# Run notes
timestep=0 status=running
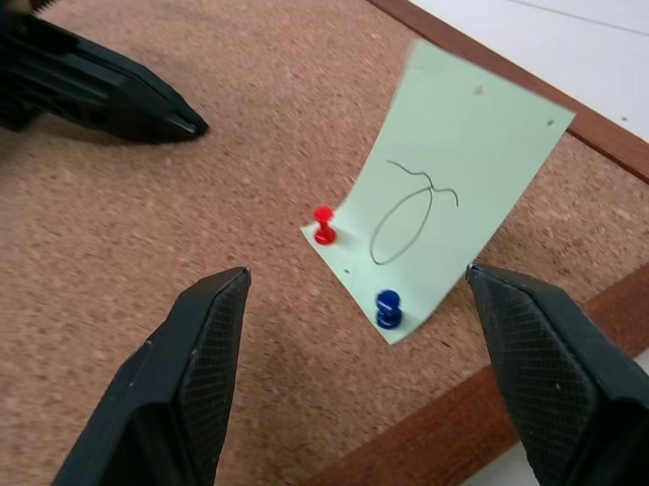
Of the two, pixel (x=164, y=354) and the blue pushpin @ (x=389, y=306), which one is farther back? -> The blue pushpin @ (x=389, y=306)
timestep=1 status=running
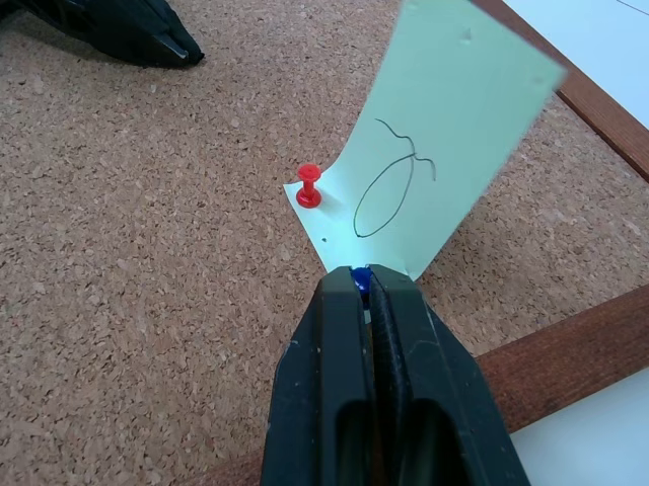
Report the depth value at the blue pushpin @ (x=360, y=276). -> 3.7 inches
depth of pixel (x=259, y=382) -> 3.7 inches
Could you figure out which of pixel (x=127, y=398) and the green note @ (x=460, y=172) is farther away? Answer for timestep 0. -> The green note @ (x=460, y=172)
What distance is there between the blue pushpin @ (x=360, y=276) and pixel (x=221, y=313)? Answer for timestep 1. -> 1.5 inches
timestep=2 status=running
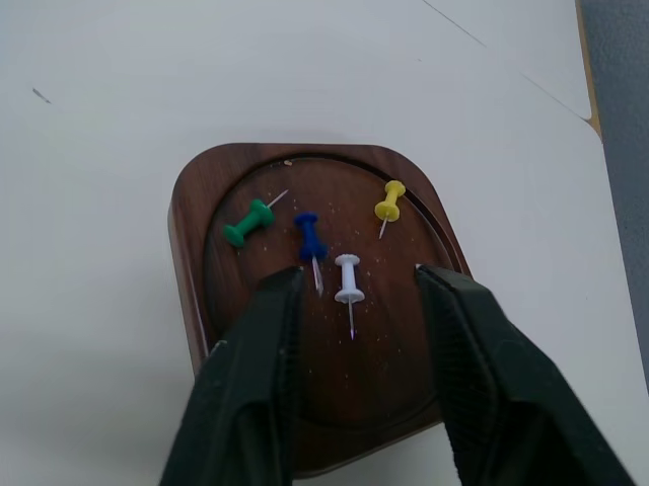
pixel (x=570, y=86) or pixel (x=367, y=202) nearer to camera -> Pixel (x=367, y=202)
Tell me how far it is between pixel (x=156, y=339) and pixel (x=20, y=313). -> 1.3 inches
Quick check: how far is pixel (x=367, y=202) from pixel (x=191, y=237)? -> 2.7 inches
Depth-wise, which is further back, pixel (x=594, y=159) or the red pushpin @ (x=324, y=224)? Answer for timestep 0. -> Pixel (x=594, y=159)
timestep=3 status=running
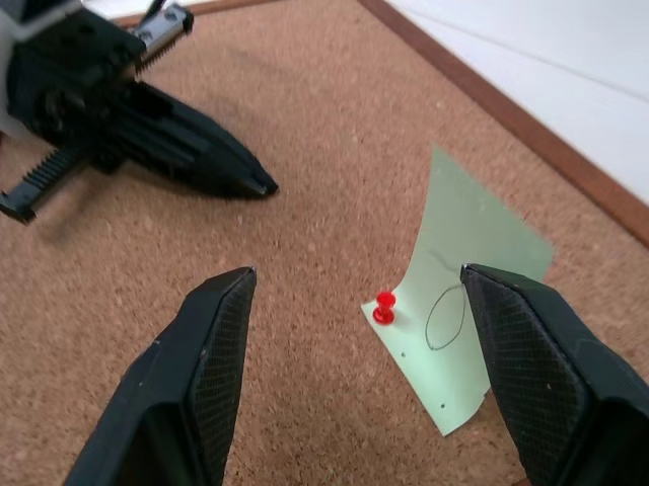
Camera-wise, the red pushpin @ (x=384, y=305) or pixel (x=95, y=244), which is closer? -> The red pushpin @ (x=384, y=305)
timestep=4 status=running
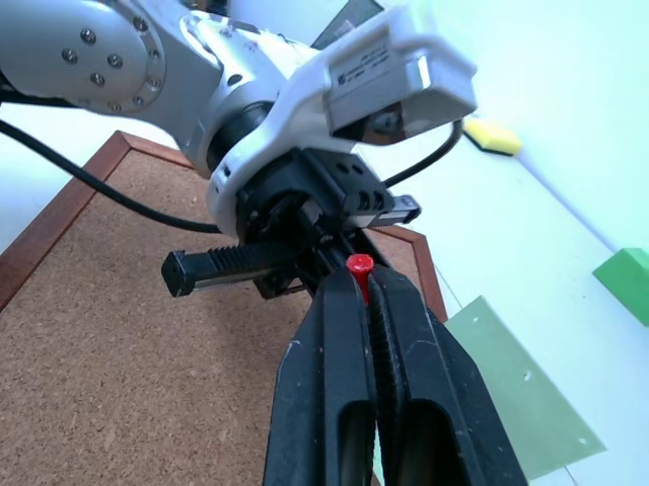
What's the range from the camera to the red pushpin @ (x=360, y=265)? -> 3.8 inches
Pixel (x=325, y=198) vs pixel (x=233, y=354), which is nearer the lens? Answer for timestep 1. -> Pixel (x=233, y=354)
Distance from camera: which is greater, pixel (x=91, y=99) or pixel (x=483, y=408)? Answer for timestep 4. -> Pixel (x=91, y=99)
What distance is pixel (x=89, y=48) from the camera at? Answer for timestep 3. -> 6.1 inches
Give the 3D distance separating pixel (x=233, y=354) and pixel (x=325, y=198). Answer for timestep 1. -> 2.1 inches
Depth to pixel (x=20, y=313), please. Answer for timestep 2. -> 3.8 inches
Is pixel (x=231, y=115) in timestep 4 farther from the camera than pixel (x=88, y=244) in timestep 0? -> Yes
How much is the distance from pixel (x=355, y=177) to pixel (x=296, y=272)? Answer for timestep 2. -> 2.9 inches
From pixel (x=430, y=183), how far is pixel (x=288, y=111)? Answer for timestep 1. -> 2.7 inches
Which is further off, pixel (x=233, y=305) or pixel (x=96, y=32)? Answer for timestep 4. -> Pixel (x=233, y=305)
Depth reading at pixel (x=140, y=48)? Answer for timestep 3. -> 6.4 inches
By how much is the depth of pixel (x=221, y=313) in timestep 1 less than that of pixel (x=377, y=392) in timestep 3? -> 1.0 inches
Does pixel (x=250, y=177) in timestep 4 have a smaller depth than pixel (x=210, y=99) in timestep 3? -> Yes
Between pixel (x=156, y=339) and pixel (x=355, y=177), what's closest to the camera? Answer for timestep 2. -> Pixel (x=156, y=339)
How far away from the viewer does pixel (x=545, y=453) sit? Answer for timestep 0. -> 2.8 inches
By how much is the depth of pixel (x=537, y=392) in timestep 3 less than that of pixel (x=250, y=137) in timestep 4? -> 3.1 inches
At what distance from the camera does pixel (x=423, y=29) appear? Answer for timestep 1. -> 3.5 inches
